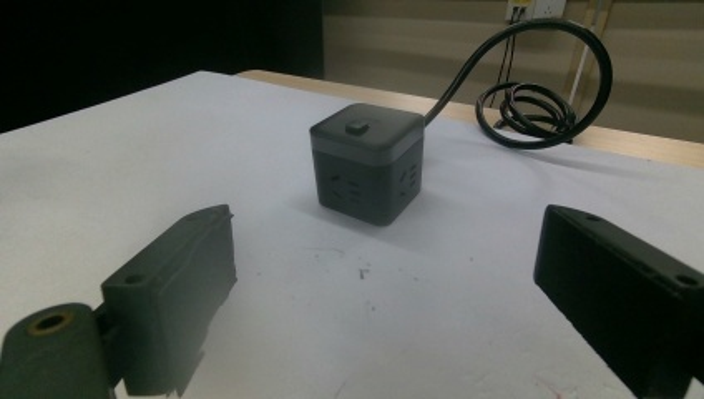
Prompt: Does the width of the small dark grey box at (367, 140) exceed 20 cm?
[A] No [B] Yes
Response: [A] No

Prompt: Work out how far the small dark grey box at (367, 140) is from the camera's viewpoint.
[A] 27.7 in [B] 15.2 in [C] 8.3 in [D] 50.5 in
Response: [C] 8.3 in

